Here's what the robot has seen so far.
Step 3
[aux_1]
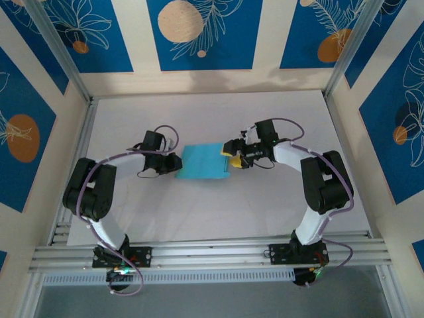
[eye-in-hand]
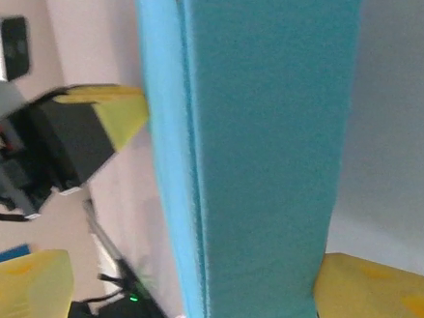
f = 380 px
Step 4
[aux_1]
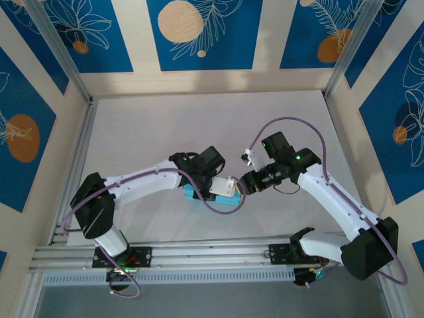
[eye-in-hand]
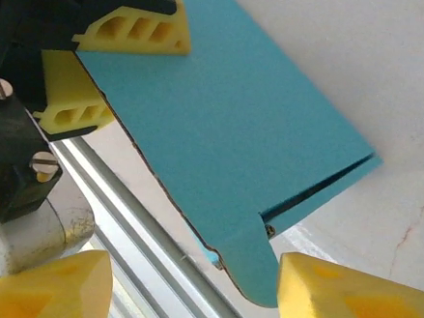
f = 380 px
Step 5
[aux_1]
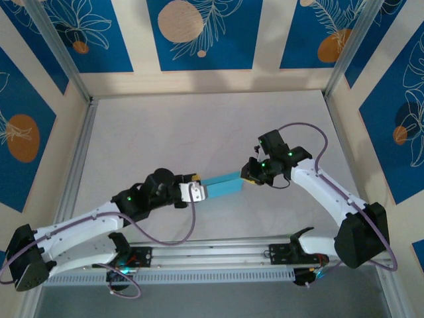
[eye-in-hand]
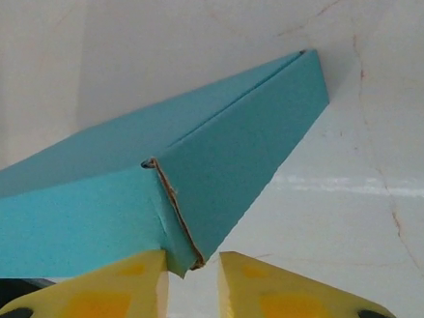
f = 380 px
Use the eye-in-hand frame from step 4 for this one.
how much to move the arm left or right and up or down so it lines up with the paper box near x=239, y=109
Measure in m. 0.020 metres to the right, 0.008 metres up
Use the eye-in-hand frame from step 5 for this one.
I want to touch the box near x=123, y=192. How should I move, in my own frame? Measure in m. 0.017 metres to the left, 0.019 metres up, 0.006 metres forward
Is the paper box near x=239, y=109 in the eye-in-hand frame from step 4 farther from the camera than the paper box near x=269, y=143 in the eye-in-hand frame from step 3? Yep
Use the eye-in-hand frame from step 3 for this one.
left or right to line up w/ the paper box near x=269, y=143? Right
